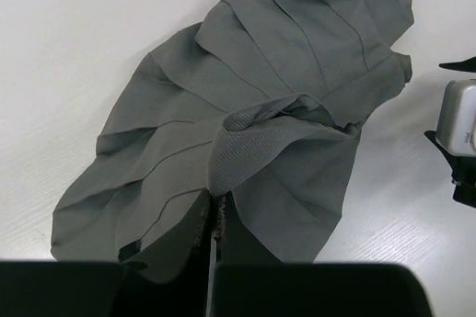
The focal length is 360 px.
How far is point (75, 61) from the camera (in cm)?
35.9
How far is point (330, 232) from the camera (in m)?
0.355
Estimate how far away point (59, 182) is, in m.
0.340
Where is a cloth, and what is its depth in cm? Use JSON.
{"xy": [260, 125], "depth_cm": 15.5}
